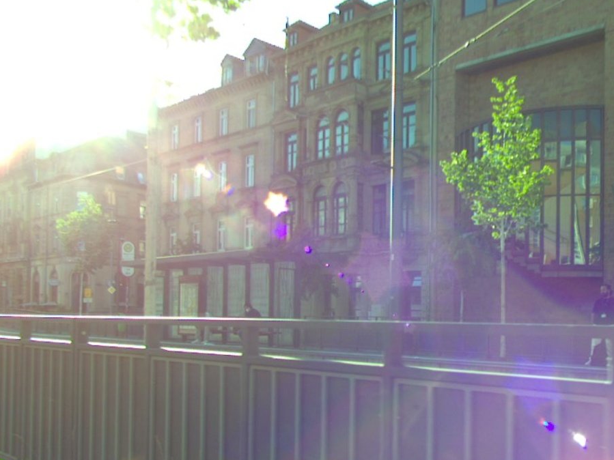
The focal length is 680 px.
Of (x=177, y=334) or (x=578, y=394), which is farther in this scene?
(x=177, y=334)

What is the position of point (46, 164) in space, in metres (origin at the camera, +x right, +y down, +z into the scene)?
(-24.76, -5.94, 68.78)

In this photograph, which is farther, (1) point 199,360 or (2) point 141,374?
(1) point 199,360

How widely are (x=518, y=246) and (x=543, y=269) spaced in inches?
66.9

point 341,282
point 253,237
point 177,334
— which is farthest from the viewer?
point 253,237

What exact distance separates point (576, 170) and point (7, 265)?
195 feet

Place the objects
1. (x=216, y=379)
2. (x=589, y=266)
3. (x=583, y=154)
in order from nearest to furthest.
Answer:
(x=216, y=379) → (x=589, y=266) → (x=583, y=154)

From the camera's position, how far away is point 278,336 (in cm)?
1972

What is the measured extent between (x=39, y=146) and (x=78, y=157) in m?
8.10

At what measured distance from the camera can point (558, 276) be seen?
27.2 m

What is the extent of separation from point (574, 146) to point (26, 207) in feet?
187

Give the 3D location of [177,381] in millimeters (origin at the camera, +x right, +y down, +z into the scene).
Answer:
(-2288, 2628, 12241)

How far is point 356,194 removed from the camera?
117 feet

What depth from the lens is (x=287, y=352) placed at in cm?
1676

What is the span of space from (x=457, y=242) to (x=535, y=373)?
15.6 meters

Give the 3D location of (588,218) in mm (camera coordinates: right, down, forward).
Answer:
(11328, -503, 26642)

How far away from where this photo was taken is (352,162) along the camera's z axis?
3565 centimetres

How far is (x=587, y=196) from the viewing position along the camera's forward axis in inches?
1127

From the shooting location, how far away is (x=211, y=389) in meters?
11.0

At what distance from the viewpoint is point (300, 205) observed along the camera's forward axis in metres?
40.1

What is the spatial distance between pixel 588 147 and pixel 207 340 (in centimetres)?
1679

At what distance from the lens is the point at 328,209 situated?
1448 inches

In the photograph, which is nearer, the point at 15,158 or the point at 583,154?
the point at 583,154
